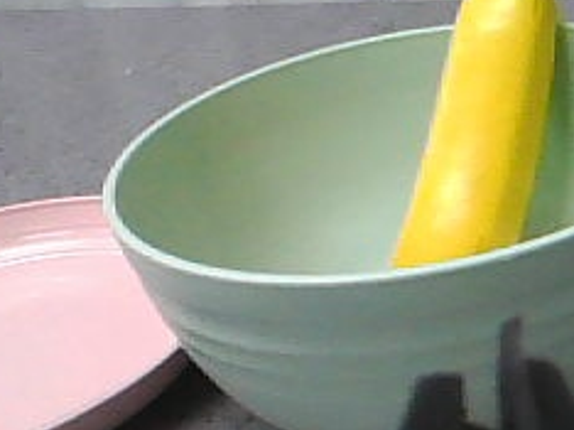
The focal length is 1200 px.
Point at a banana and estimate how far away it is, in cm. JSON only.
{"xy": [489, 116], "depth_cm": 43.0}
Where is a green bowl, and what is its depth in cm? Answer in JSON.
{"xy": [256, 207], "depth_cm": 45.8}
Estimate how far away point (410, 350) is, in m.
0.32
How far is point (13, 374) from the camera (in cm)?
46.4
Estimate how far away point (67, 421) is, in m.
0.39
